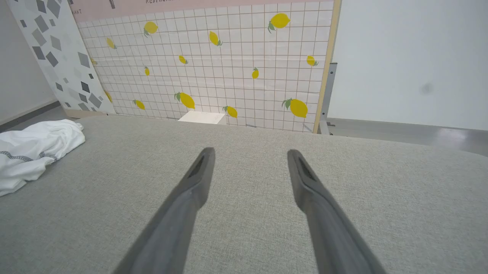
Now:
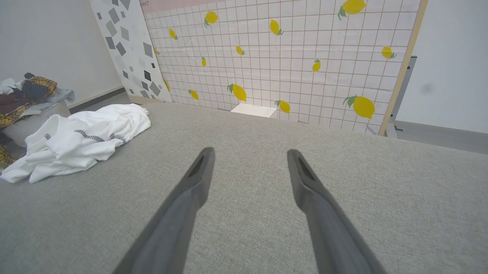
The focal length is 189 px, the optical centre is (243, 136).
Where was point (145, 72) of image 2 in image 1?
[83, 83]
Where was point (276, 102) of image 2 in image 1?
[223, 108]
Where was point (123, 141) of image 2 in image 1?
[55, 159]
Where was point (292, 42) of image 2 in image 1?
[231, 52]
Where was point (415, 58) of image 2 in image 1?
[336, 64]
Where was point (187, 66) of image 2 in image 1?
[129, 76]
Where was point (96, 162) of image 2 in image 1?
[25, 182]
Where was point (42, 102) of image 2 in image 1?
out of view
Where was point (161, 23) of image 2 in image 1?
[97, 32]
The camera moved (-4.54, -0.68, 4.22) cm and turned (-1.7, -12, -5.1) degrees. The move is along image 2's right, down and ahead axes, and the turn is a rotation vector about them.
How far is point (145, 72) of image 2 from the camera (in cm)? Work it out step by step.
Same point in image 1: (83, 83)
Lens distortion: too large to triangulate
Estimated depth ≈ 130.6 cm
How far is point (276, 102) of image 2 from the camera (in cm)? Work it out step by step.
Same point in image 1: (223, 108)
Lens distortion: small
Without the rotation = (223, 108) rotated by (1.7, 12, 5.1) degrees = (266, 102)
Parallax in x = 266 − 276 = -10 px
Pixels from centre = 266 − 243 = 23 px
Depth = (focal length × move right − pixels from centre × move ahead) / parallax = (189 × (-4.54) − 23 × 4.22) / (-10) = (-858.06 − 97.06) / (-10) = -955.12 / (-10) = 95.5 cm
